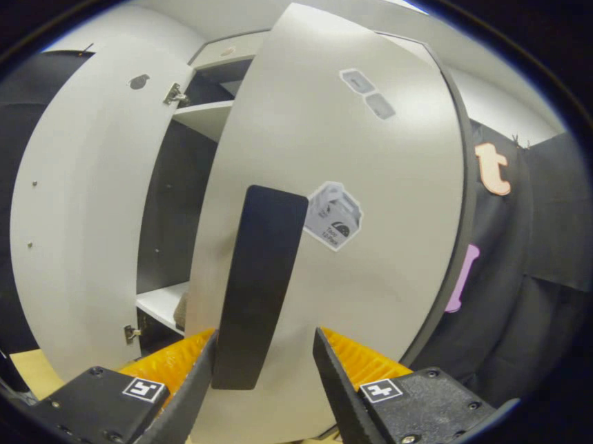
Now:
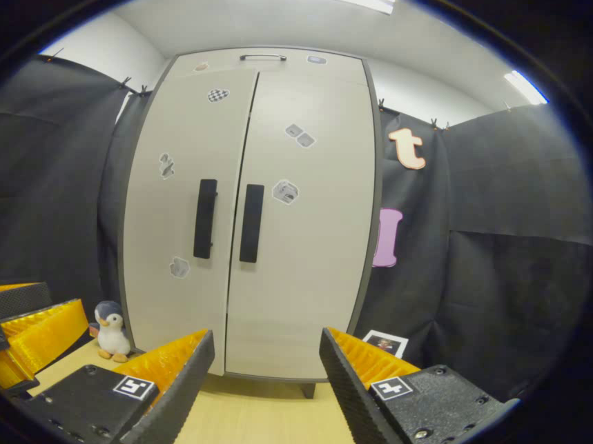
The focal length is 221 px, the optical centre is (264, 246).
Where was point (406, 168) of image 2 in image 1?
[490, 193]
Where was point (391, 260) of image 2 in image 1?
[456, 305]
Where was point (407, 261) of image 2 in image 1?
[471, 307]
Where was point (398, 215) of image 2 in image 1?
[475, 251]
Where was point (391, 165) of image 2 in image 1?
[478, 187]
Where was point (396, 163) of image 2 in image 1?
[481, 186]
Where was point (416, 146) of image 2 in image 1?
[501, 166]
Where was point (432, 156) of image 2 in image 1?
[516, 181]
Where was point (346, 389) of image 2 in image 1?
on the gripper
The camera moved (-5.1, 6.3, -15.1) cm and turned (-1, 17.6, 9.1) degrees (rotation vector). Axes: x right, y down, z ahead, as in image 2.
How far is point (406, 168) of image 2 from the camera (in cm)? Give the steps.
Match in image 1: (490, 193)
Lens distortion: too large to triangulate
Estimated depth ≈ 84.0 cm
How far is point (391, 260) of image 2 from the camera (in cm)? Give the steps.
Match in image 1: (456, 305)
Lens distortion: too large to triangulate
Estimated depth ≈ 93.7 cm
